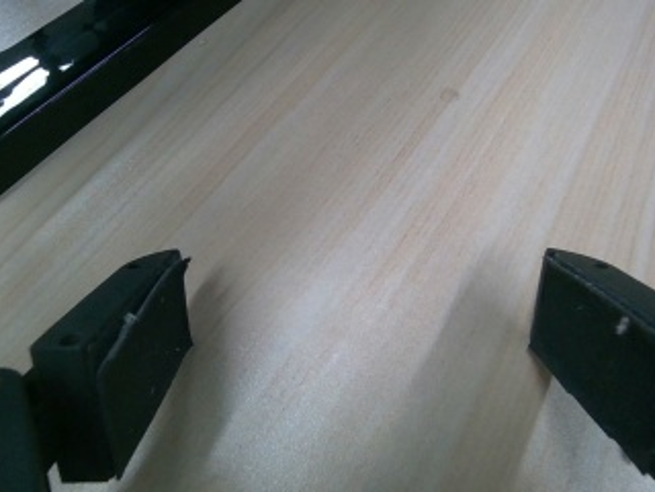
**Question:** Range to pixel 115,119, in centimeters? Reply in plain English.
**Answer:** In camera coordinates, pixel 115,119 has a depth of 13.3 cm.

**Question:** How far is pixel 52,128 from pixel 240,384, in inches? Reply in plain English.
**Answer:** Straight-line distance, pixel 52,128 to pixel 240,384: 3.5 in.

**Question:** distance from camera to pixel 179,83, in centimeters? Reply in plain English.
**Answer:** From the viewpoint of this photo, pixel 179,83 is 14.1 cm away.

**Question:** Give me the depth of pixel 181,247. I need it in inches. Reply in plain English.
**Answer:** Measured from the camera, pixel 181,247 is 4.5 in away.

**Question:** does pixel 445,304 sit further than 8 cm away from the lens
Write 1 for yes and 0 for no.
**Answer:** 1

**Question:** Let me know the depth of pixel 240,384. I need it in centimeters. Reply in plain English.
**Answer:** From where the picture was taken, pixel 240,384 is about 9.8 cm away.

